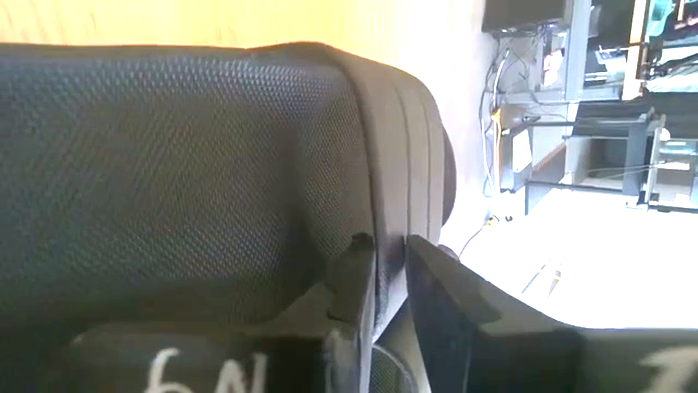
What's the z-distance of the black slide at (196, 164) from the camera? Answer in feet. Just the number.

0.3

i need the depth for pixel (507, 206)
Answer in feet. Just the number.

9.8

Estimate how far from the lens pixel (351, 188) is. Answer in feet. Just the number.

0.4

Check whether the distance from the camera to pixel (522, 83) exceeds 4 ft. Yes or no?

yes

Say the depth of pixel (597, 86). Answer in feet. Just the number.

7.8

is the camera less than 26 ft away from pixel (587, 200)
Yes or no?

yes

